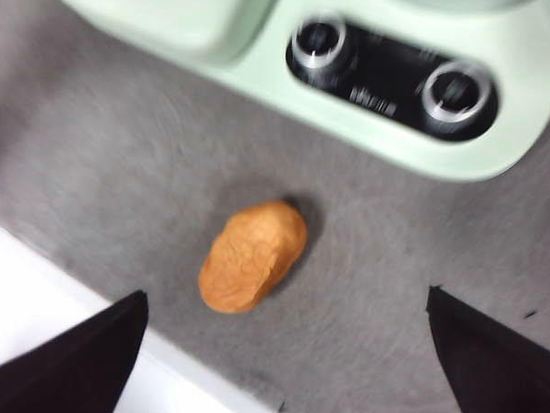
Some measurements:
[request] the black control panel at (x=389, y=84) vs the spot at pixel (x=455, y=324), which is further away
[reply] black control panel at (x=389, y=84)
[request] Camera-wise, the spot at pixel (x=228, y=35) or the spot at pixel (x=142, y=358), which is closer?
[reply] spot at pixel (x=228, y=35)
[request] Would the spot at pixel (x=179, y=165) be farther from the viewpoint than the spot at pixel (x=398, y=409)? True or false?
[reply] true
[request] What's the camera's distance to the potato at (x=253, y=256) (cm)? Round it. Leave out the unit.
[reply] 28
[request] Estimate the distance between the camera and the spot at pixel (x=509, y=190). Report lengths in cm. Round it. Leave out the unit.
[reply] 27
[request] please estimate depth for the spot at pixel (x=353, y=173)
Report lengths in cm. Round it. Leave out the unit.
[reply] 31
[request] how far apart the spot at pixel (x=228, y=35) and the black control panel at (x=389, y=84)
Report lengths in cm. Round it. Leave out the unit.
[reply] 10
